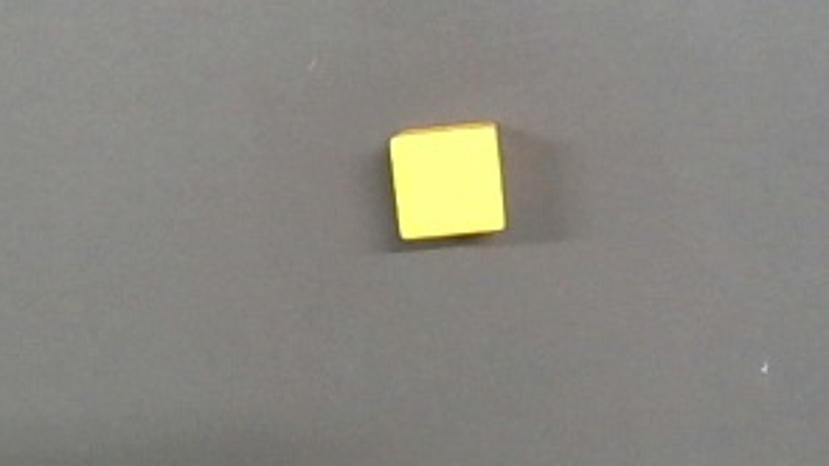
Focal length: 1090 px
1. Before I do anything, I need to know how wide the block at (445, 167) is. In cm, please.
That'd be about 5.1 cm.
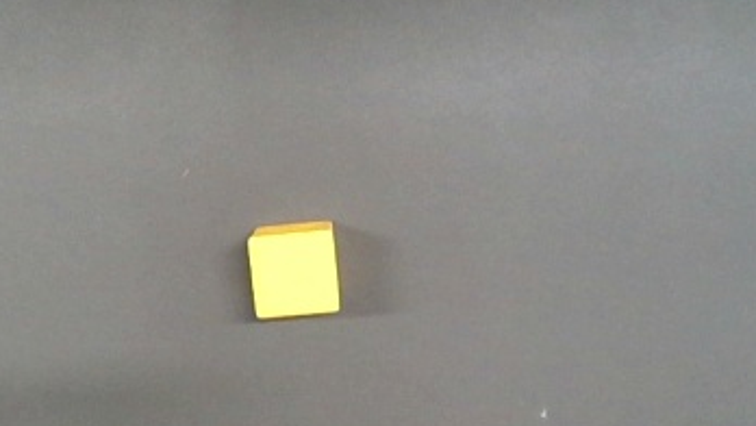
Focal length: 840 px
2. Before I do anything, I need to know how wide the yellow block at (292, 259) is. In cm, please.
That'd be about 4.9 cm.
